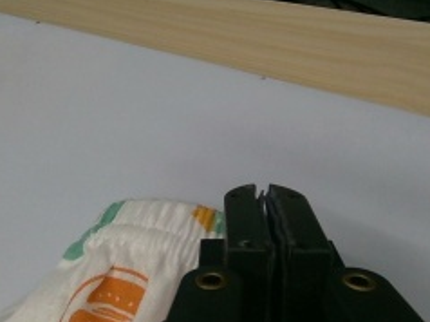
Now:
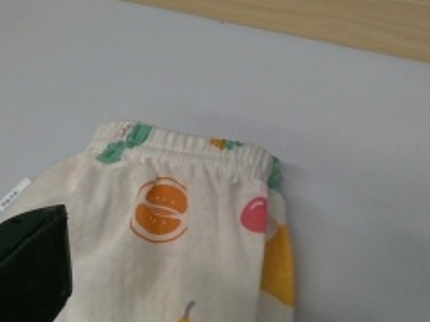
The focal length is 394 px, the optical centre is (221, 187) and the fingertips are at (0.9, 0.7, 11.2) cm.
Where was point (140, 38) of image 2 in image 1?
[162, 96]
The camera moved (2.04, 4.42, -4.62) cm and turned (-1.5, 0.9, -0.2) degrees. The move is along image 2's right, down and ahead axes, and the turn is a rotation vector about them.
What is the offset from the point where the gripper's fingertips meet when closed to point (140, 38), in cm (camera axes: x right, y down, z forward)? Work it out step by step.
Same point in image 1: (162, 96)
Lens distortion: small
With the camera's turn undone = (162, 96) rotated by (1.5, -0.9, 0.2) degrees = (156, 85)
Shift in y = 85 - 38 = 47 px
Pixels from centre = 85 - 187 = -102 px
Depth = (focal length · move down - pixels from centre · move ahead) / shift = (394 · 4.42 - (-102) · (-4.62)) / 47 = (1741.48 - 471.24) / 47 = 1270.24 / 47 = 27.0 cm
Right of the camera = (x - centre x) · depth / focal length = (140 - 221) · 27.0 / 394 = -5.6 cm
Down from the camera = (y - centre y) · depth / focal length = (38 - 187) · 27.0 / 394 = -10.2 cm
From the fingertips = (right, down, depth) - fingertips = (-5.6, -10.2, 27.0) - (0.9, 0.7, 11.2) = (-6.5, -10.9, 15.8) cm
Between the fingers? no
